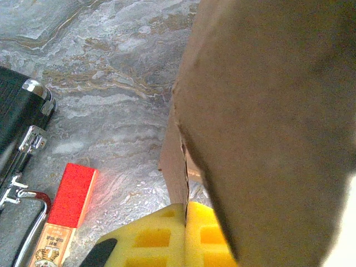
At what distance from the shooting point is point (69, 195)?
8.49 inches

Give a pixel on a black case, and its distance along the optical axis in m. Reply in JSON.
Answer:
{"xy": [16, 111], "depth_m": 0.187}

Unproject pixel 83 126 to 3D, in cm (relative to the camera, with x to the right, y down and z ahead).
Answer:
(-11.7, -0.9, 26.0)

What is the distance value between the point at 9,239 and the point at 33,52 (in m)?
0.208

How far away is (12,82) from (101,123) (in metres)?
0.098

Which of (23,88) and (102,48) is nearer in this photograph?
(23,88)

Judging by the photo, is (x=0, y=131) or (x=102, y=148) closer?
(x=0, y=131)

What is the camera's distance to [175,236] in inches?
2.53

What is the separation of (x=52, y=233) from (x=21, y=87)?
145 mm

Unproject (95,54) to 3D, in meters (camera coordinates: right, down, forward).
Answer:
(-0.109, -0.102, 0.279)

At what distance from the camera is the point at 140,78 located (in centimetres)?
29.0

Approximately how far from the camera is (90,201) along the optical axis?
0.247 metres

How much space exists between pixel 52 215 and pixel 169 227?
0.626 feet

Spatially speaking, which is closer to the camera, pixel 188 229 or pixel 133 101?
pixel 188 229

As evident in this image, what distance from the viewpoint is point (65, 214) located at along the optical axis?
0.212 meters

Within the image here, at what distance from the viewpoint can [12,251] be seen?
219mm

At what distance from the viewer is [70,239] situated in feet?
0.739

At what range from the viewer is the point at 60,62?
0.266 metres
